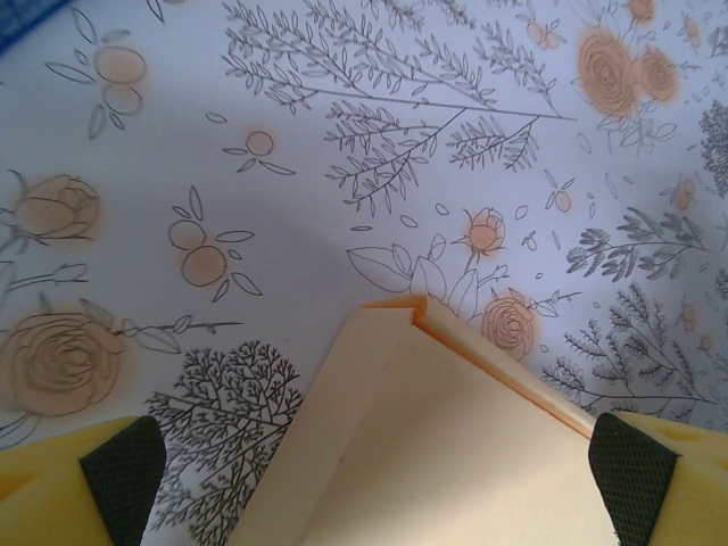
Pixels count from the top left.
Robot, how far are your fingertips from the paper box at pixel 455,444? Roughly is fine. It's 2 centimetres.
